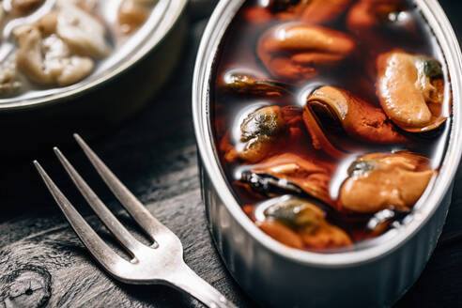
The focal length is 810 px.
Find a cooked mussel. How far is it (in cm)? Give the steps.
Location: (346, 120)
Opposite edges: (303, 110), (405, 138)
Apparent size = √((405 - 303)² + (138 - 110)²) = 106 px
Real size ≈ 2.8 cm
Depth = focal length · real size / apparent size = 810 · 2.8 / 106 = 21.4 cm
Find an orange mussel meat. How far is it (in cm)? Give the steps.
Location: (302, 50)
Opposite edges: (257, 53), (355, 45)
Apparent size = √((355 - 257)² + (53 - 45)²) = 98 px
Real size ≈ 2.7 cm
Depth = focal length · real size / apparent size = 810 · 2.7 / 98 = 22.3 cm
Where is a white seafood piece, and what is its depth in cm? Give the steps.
Location: (49, 58)
Opposite edges: (14, 33), (85, 76)
Apparent size = √((85 - 14)² + (76 - 33)²) = 83 px
Real size ≈ 2.6 cm
Depth = focal length · real size / apparent size = 810 · 2.6 / 83 = 25.4 cm
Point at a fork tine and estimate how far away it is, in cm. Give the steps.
Location: (83, 227)
Opposite edges: (34, 161), (116, 274)
Apparent size = √((116 - 34)² + (274 - 161)²) = 140 px
Real size ≈ 3.9 cm
Depth = focal length · real size / apparent size = 810 · 3.9 / 140 = 22.6 cm
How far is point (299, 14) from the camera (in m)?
0.234
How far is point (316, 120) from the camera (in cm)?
21.6
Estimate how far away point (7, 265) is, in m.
0.229
